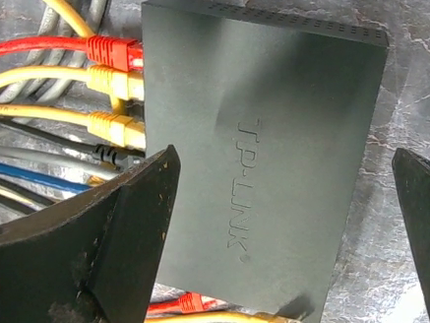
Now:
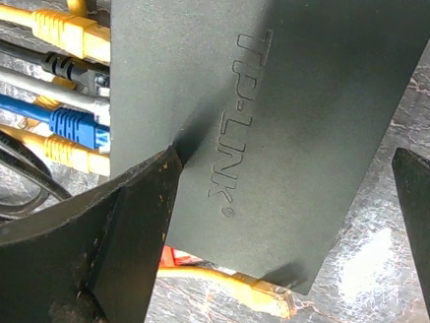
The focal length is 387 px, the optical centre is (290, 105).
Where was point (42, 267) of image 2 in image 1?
on the gripper
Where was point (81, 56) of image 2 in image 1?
[123, 145]
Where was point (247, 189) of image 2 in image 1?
[257, 237]
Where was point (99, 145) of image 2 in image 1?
hidden
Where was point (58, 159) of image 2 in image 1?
hidden
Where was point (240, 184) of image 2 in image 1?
[251, 234]
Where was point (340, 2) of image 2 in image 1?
[305, 94]
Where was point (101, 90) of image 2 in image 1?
hidden
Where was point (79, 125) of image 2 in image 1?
hidden
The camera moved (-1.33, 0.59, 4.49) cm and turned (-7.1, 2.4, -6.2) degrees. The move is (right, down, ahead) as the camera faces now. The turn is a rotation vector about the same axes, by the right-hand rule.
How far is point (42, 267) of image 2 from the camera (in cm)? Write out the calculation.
Match in image 1: it moves with the camera, so can't triangulate
Estimated depth ~ 6.8 cm
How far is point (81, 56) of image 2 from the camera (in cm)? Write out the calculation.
Match in image 1: (123, 145)
Lens distortion: small
Without the rotation = (123, 145) rotated by (7.1, -2.4, 6.2) degrees = (103, 78)
Parallax in x = 103 - 81 = 22 px
Pixels from centre = 103 - 290 = -187 px
Depth = (focal length * move right - pixels from centre * move ahead) / parallax = (387 * (-1.33) - (-187) * 4.49) / 22 = (-514.71 - (-839.63)) / 22 = 324.92 / 22 = 14.8 cm
